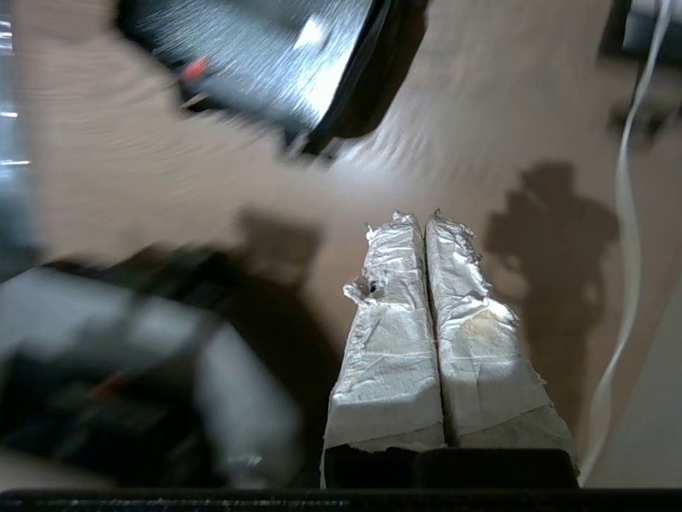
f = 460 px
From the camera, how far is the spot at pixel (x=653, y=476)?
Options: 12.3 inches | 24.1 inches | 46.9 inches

24.1 inches

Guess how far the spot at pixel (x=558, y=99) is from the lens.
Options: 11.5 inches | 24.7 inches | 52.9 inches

24.7 inches

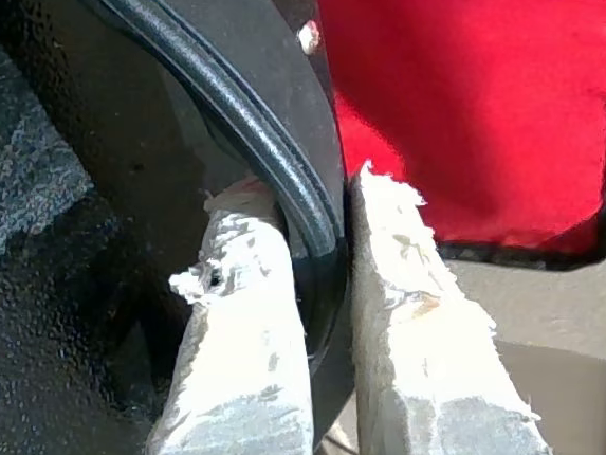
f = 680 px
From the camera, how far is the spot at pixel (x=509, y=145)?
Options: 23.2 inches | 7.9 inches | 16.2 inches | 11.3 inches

11.3 inches

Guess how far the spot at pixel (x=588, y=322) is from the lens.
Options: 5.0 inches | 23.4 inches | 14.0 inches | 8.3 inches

14.0 inches

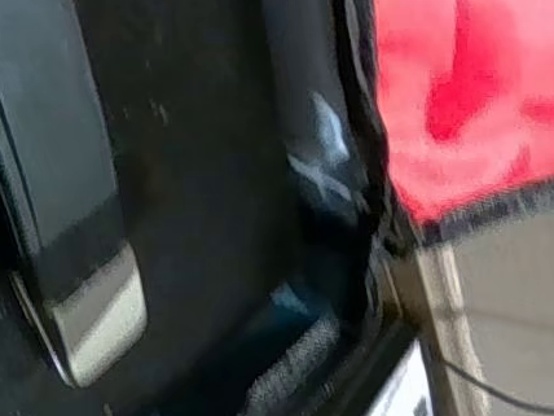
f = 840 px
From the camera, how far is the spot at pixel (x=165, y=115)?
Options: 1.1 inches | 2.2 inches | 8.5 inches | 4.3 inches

8.5 inches

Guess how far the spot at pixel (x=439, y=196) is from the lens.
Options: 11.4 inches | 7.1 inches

11.4 inches

